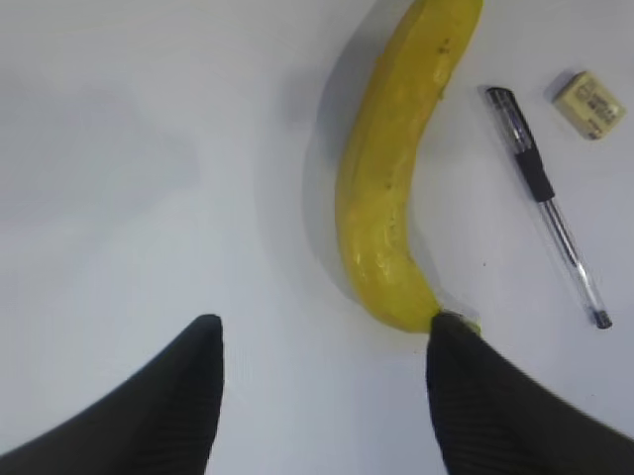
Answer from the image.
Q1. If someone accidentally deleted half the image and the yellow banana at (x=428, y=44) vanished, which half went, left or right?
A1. Right.

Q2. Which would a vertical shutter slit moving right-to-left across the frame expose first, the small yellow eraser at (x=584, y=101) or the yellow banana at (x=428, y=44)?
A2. The small yellow eraser.

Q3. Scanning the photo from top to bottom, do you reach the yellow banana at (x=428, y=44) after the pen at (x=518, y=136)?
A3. No.

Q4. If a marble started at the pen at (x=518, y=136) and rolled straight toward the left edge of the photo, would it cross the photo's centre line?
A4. Yes.

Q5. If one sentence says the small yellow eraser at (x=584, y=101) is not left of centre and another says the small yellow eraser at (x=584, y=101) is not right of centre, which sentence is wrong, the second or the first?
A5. The second.

